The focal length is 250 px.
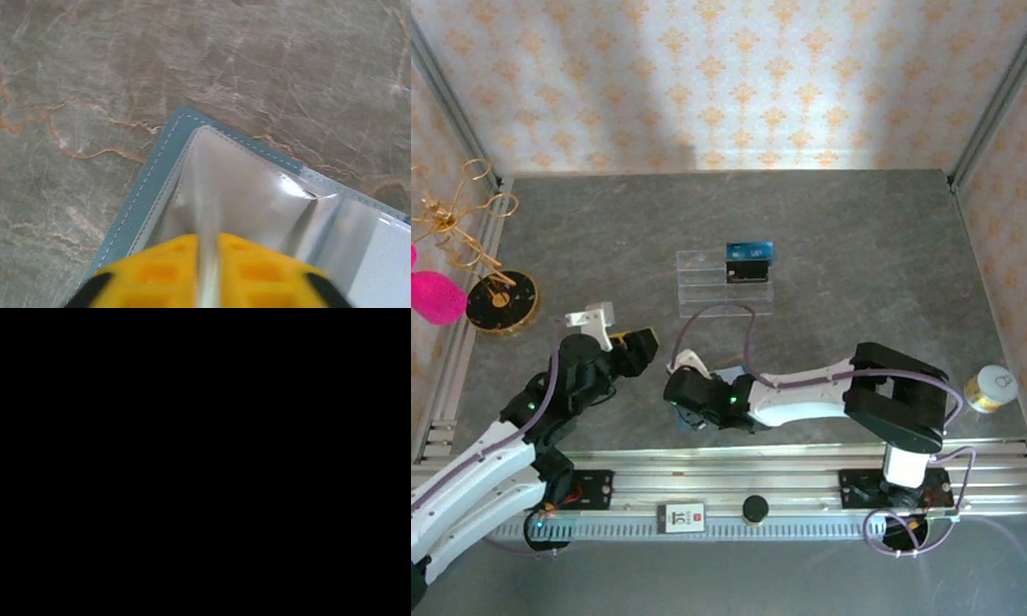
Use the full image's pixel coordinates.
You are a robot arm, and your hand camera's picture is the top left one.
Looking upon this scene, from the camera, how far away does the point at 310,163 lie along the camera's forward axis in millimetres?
105

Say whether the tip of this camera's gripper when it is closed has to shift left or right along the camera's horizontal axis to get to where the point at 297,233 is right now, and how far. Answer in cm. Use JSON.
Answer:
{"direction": "right", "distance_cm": 3.5}

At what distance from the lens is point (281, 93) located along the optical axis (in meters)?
0.11

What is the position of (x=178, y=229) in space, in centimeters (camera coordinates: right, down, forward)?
(-1.2, 3.1, 10.2)

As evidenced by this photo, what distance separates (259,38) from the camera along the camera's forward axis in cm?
11.5

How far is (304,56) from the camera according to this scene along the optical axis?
11.3 centimetres

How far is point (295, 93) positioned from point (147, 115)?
66mm

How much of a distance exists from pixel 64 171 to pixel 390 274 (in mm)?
136

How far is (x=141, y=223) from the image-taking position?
0.10 meters

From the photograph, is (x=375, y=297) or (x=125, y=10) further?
(x=125, y=10)

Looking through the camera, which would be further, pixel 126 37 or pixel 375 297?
pixel 126 37

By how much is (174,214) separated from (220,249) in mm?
32

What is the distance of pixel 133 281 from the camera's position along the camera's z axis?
0.06 meters

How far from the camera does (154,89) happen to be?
0.368ft

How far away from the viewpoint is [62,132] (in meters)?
0.11

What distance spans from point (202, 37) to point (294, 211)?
3.41 inches

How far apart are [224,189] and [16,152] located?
3.63 inches

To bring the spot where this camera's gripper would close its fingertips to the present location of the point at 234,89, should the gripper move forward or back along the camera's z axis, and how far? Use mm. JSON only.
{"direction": "forward", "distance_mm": 18}

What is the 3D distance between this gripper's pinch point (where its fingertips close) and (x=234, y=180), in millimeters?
27

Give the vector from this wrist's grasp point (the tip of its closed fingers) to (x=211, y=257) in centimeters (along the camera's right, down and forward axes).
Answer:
(0.1, 0.6, 0.5)

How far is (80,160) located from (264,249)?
83 millimetres

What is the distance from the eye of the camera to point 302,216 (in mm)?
99

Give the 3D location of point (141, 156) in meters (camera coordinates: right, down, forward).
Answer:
(-0.028, 0.002, 0.108)

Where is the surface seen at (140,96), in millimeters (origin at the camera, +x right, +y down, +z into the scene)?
(-30, -25, 112)
